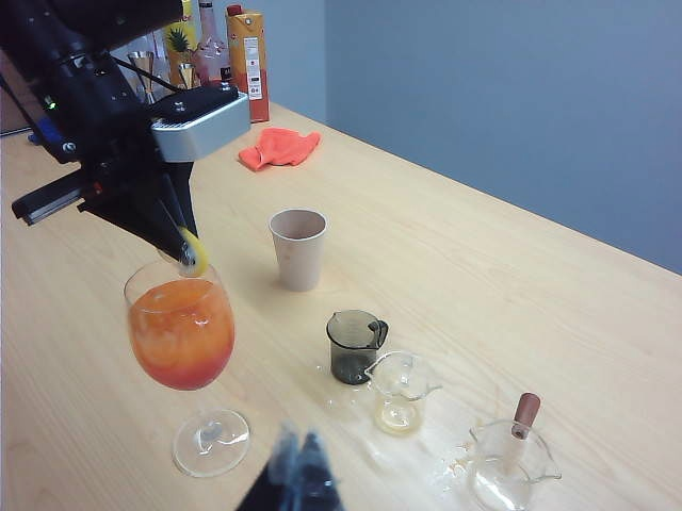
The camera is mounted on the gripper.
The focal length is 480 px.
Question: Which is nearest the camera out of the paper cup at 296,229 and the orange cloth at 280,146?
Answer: the paper cup

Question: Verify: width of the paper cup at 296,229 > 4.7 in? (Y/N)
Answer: N

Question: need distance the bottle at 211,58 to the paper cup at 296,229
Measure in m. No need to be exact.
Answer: 0.69 m

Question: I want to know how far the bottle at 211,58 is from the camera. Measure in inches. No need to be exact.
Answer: 45 in

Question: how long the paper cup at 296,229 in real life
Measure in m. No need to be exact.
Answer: 0.11 m

